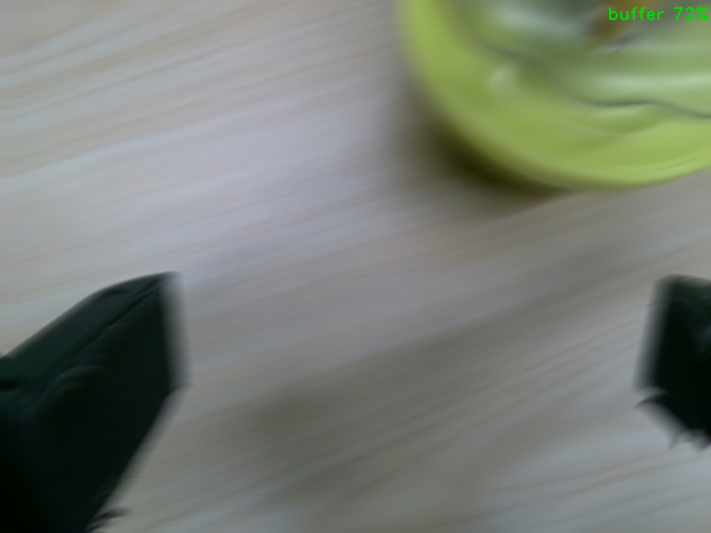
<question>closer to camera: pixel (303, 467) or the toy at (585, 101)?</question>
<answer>The toy at (585, 101) is closer to the camera.</answer>
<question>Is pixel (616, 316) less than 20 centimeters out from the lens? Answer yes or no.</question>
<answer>Yes.</answer>
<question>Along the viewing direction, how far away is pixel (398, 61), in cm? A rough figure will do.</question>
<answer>The depth is 15 centimeters.</answer>
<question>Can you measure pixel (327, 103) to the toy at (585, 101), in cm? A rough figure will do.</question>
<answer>They're about 8 centimeters apart.</answer>
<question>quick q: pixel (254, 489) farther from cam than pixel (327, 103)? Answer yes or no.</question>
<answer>No.</answer>
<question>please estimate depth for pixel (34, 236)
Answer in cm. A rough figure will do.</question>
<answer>The depth is 14 centimeters.</answer>
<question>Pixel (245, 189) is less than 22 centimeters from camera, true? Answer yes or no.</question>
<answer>Yes.</answer>
